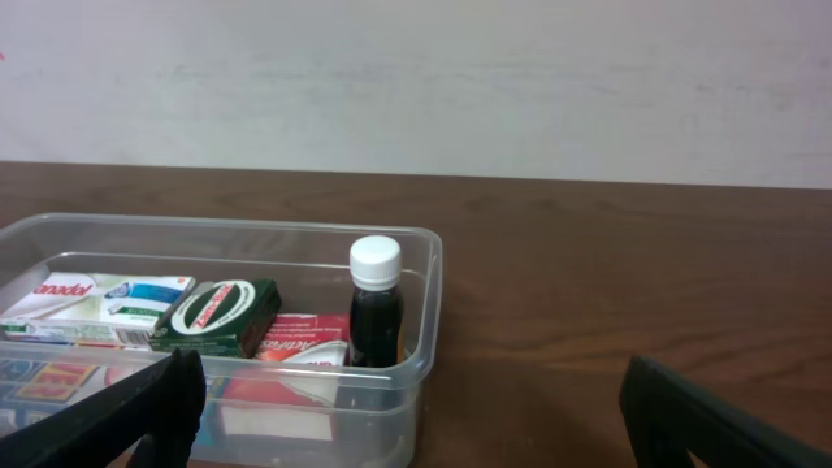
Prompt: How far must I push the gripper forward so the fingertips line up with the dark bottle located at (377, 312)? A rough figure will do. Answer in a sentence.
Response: Projected onto the approach axis, the distance from the fingertips to the dark bottle located at (377, 312) comes to 13 cm.

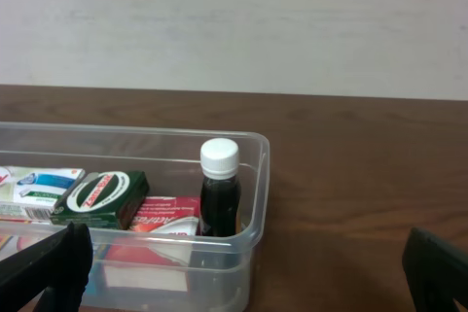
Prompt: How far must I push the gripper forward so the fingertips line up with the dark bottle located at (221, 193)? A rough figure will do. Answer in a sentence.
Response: Projected onto the approach axis, the distance from the fingertips to the dark bottle located at (221, 193) comes to 13 cm.

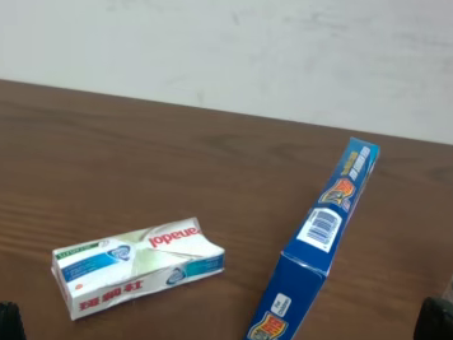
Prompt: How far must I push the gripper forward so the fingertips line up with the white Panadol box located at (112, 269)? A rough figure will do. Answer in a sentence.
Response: Projected onto the approach axis, the distance from the fingertips to the white Panadol box located at (112, 269) comes to 16 cm.

